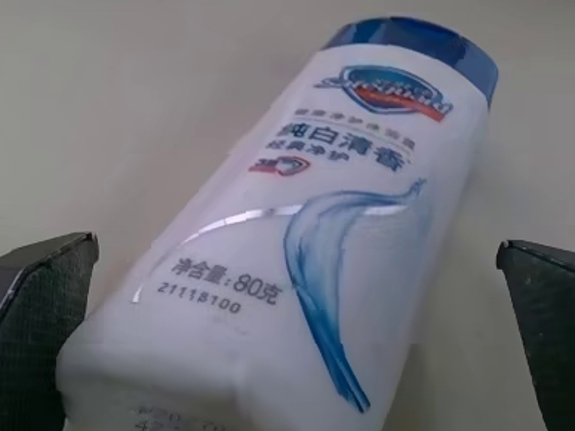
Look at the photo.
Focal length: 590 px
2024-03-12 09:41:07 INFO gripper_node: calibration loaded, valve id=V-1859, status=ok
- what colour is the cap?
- blue
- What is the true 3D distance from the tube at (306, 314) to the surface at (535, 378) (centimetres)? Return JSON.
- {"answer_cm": 4}
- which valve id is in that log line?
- V-1859
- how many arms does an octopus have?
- eight
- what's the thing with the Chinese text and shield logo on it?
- a plastic bottle
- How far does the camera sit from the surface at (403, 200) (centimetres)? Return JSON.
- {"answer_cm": 10}
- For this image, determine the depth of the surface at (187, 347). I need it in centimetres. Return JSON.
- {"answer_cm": 7}
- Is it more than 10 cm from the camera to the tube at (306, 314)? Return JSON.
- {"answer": false}
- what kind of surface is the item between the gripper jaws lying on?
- It's on a plain, light-coloured flat surface.
